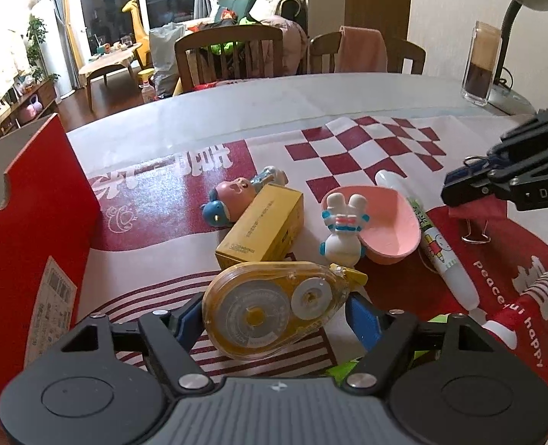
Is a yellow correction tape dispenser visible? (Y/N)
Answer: Y
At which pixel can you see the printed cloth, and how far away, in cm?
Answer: [396, 150], 27.1 centimeters
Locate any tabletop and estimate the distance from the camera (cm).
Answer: [281, 96], 40.2 centimeters
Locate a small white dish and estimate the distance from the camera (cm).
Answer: No small white dish visible
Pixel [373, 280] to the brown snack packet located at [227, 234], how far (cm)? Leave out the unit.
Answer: Not in this picture
